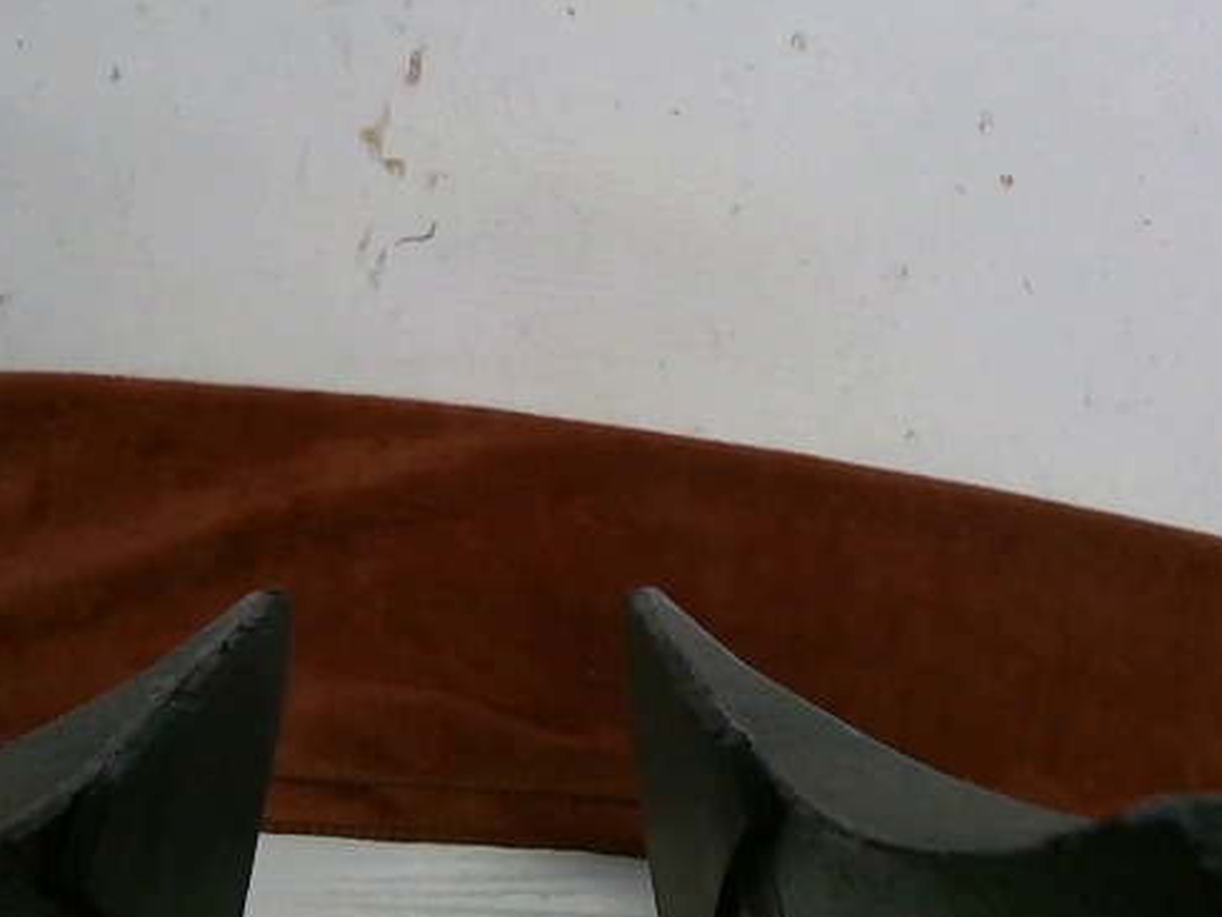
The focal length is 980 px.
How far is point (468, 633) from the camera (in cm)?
32.9
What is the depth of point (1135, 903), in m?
0.037
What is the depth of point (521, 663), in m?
0.331
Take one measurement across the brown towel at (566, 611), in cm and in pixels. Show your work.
Real span ≈ 14.4 cm
Edge pixels: (551, 843), (579, 422)
Span in the image = sqrt((579 - 551)^2 + (843 - 422)^2) = 422 px
